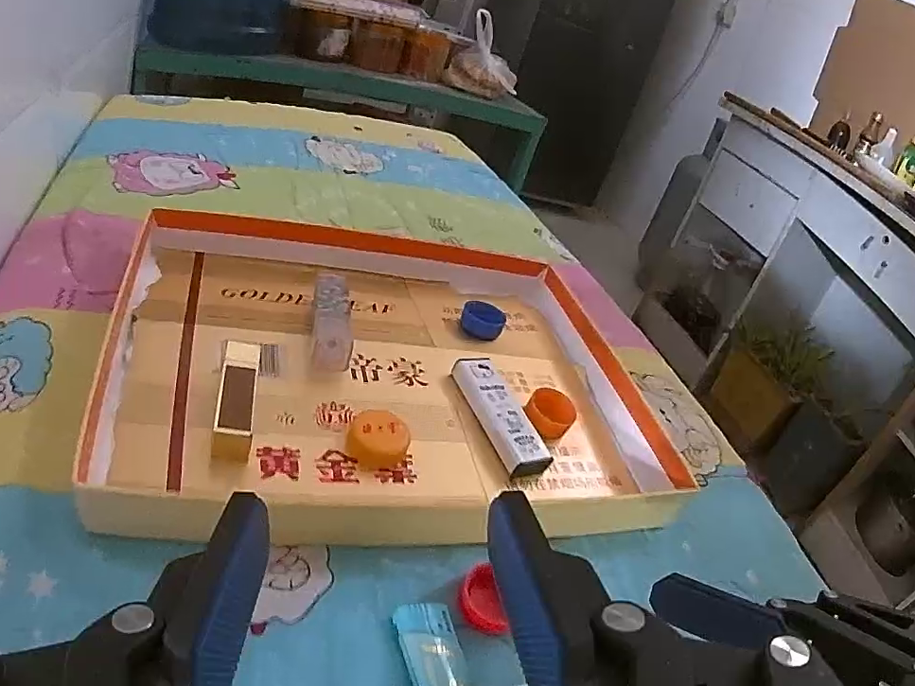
gripper aperture needed for the orange cap near x=376, y=435? In centimeters, please. 3.1
Camera-to-blue cap near x=481, y=320 range? In centimeters, please. 37.8
